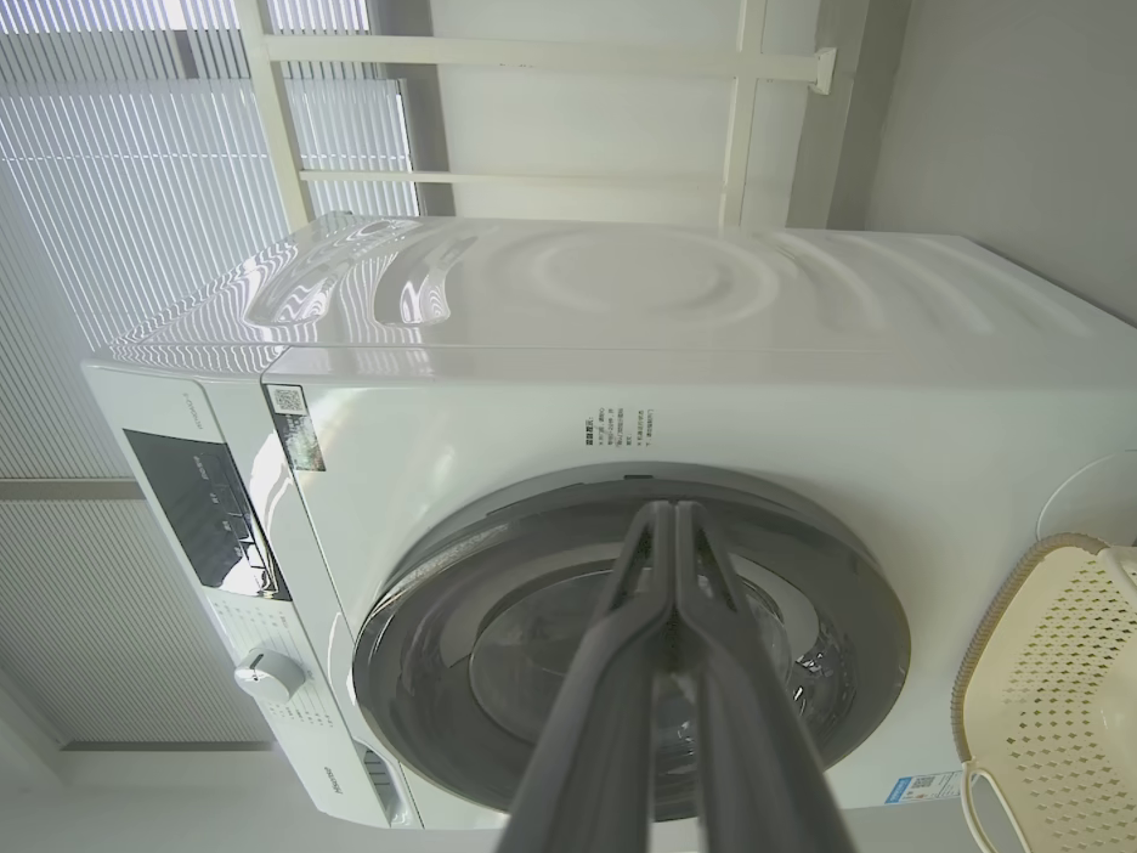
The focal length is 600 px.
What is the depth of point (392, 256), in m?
0.609
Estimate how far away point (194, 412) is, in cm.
39.2
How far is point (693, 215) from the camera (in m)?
1.257
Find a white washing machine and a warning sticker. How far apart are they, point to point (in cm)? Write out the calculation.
White washing machine: pixel (407, 413), depth ≈ 40.0 cm
Warning sticker: pixel (617, 428), depth ≈ 41.9 cm
Offset in the image plane ≈ 14.0 cm
Depth offset = 41.9 - 40.0 = 1.9 cm
Distance = √(offset in the image plane² + depth offset²) = √(14.0² + 1.9²) = 14.1 cm
